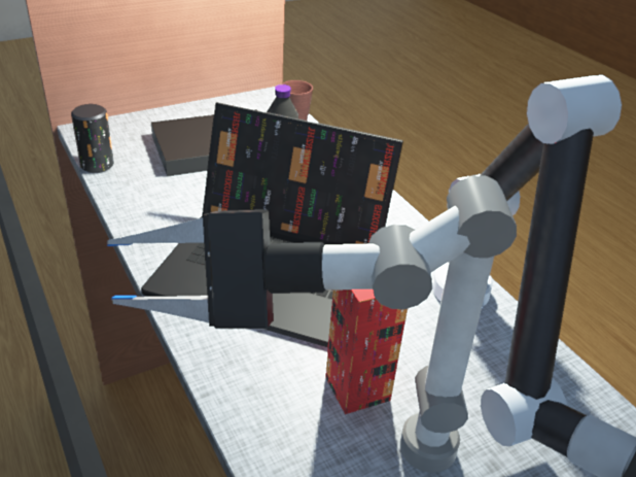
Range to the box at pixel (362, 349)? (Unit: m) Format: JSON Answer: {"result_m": 0.8}
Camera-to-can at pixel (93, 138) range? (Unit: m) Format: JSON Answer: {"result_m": 1.3}
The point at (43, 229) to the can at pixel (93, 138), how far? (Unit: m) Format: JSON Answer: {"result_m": 1.4}
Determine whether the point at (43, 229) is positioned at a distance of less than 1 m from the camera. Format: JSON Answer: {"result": false}
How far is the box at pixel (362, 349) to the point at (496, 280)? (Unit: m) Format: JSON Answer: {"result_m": 1.7}
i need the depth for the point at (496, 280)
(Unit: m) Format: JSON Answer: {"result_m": 2.5}
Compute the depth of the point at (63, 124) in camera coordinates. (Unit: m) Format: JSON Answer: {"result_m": 1.5}
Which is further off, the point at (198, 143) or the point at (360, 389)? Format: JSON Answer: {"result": "point at (198, 143)"}
